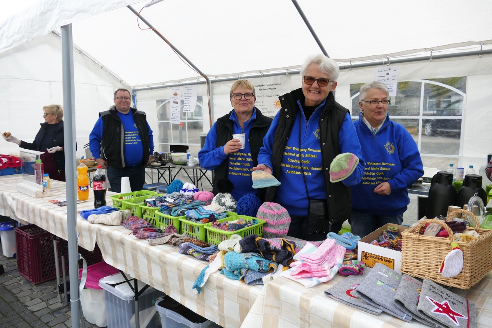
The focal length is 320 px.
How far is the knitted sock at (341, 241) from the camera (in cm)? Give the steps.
Opposite edges: (327, 233), (355, 248)
Physical size ≈ 14.4 cm
Apparent size = √((355 - 327)² + (248 - 233)²) = 32 px
Depth = focal length × physical size / apparent size = 320 × 14.4 / 32 = 144.0 cm
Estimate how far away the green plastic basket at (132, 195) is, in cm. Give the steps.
Opposite edges: (112, 201), (159, 194)
Physical size ≈ 34.0 cm
Apparent size = √((159 - 112)² + (201 - 194)²) = 48 px
Depth = focal length × physical size / apparent size = 320 × 34.0 / 48 = 226.7 cm
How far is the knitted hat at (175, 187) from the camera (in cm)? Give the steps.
Opposite edges: (167, 186), (182, 186)
Physical size ≈ 10.5 cm
Apparent size = 182 - 167 = 15 px
Depth = focal length × physical size / apparent size = 320 × 10.5 / 15 = 224.0 cm
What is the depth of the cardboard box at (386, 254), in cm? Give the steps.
Opposite edges: (405, 226), (395, 271)
Physical size ≈ 18.0 cm
Apparent size = √((405 - 395)² + (271 - 226)²) = 46 px
Depth = focal length × physical size / apparent size = 320 × 18.0 / 46 = 125.2 cm
